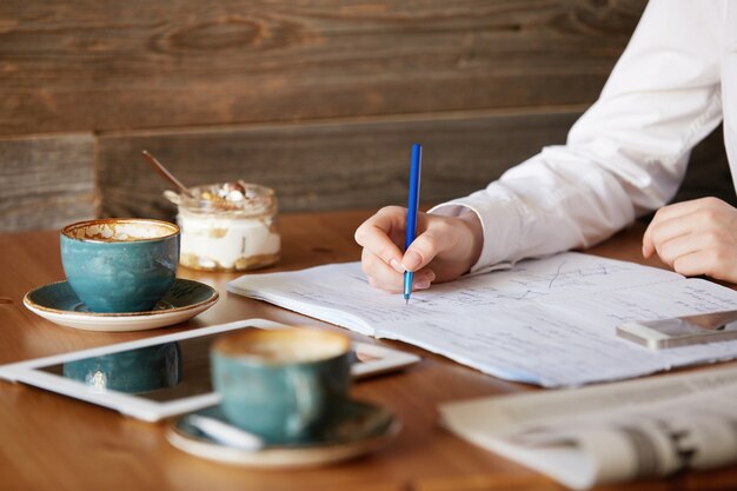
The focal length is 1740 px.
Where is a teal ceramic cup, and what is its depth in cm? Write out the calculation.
Location: (281, 380)
Opposite edges: (213, 379), (350, 382)
Size in pixels = √((350 - 213)² + (382 - 379)²) = 137 px
Real size ≈ 8.6 cm
Depth = focal length · real size / size in pixels = 1740 · 8.6 / 137 = 109.2 cm
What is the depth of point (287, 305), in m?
1.482
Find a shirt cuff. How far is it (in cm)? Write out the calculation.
Location: (492, 225)
Opposite edges: (473, 193), (510, 266)
Size in pixels = √((510 - 473)² + (266 - 193)²) = 82 px
Real size ≈ 7.7 cm
Depth = focal length · real size / size in pixels = 1740 · 7.7 / 82 = 163.4 cm
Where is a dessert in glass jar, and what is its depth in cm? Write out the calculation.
Location: (227, 226)
Opposite edges: (177, 220), (278, 232)
Size in pixels = √((278 - 177)² + (232 - 220)²) = 102 px
Real size ≈ 9.6 cm
Depth = focal length · real size / size in pixels = 1740 · 9.6 / 102 = 163.8 cm
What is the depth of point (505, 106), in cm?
222.3
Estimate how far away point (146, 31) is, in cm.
198.9
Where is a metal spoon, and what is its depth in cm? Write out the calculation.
Location: (226, 433)
Opposite edges: (185, 416), (261, 448)
Size in pixels = √((261 - 185)² + (448 - 416)²) = 82 px
Real size ≈ 5.3 cm
Depth = focal length · real size / size in pixels = 1740 · 5.3 / 82 = 112.5 cm
